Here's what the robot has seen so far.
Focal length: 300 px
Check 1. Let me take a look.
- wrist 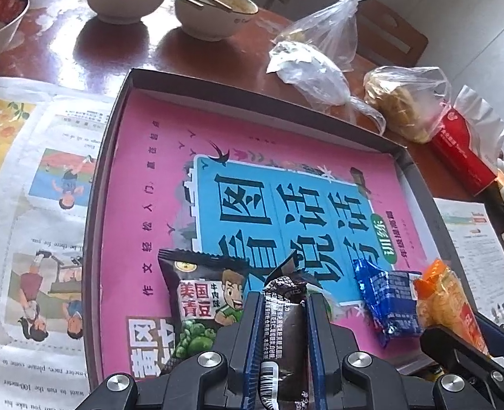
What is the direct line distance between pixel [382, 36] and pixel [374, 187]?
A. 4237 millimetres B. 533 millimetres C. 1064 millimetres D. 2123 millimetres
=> C
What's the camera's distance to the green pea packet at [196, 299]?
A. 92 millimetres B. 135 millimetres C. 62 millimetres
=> B
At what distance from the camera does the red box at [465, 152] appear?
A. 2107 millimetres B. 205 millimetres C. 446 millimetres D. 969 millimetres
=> C
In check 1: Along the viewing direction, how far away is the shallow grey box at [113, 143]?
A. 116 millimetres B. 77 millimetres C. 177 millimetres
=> C
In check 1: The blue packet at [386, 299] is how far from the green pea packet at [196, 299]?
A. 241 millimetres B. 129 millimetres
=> B
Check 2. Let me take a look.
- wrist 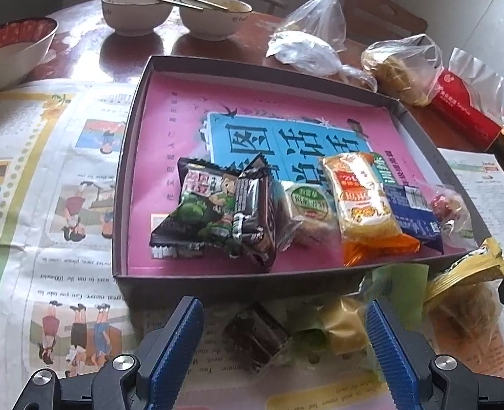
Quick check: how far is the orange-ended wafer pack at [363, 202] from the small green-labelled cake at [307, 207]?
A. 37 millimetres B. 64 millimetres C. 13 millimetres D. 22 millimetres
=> A
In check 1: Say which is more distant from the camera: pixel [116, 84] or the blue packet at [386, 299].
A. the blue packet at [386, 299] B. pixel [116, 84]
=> B
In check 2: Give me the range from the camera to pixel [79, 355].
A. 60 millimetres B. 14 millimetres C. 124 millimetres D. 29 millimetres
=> C
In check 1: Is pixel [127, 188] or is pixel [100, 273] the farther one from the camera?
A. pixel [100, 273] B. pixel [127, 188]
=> B
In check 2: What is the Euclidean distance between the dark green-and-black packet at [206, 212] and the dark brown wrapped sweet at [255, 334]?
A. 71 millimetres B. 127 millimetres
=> A
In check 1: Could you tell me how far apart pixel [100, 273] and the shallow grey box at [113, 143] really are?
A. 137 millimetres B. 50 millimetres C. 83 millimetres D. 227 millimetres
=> C
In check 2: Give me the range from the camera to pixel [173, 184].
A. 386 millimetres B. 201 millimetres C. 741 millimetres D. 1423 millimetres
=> B
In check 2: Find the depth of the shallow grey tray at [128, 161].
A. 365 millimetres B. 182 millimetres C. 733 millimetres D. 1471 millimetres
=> B
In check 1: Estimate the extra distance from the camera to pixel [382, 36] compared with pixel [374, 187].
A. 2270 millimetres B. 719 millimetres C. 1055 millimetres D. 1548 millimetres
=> B
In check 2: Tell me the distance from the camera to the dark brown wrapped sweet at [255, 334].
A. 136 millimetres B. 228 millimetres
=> A
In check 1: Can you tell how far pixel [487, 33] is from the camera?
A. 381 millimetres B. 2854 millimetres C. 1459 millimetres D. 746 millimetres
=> D
